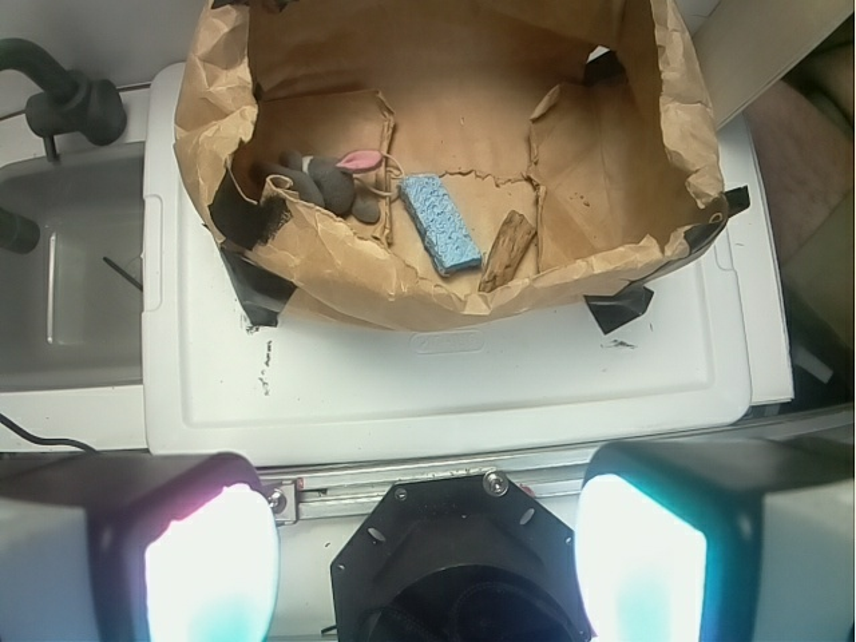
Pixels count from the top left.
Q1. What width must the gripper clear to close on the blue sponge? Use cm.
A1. 2.8cm.

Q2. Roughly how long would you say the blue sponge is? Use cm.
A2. 6.6cm.

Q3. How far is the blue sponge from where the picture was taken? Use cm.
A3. 27.9cm.

